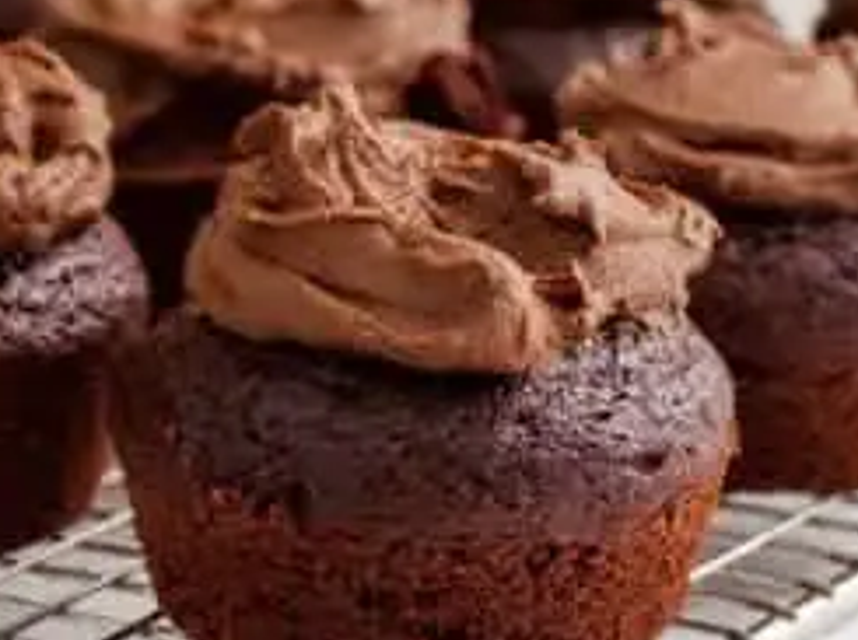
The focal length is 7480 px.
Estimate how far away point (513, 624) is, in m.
0.85
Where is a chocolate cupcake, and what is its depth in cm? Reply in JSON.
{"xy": [425, 410], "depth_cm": 85.7}
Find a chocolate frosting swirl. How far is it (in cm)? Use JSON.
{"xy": [432, 243], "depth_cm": 85.3}
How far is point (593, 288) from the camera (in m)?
0.86
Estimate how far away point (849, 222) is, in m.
0.93
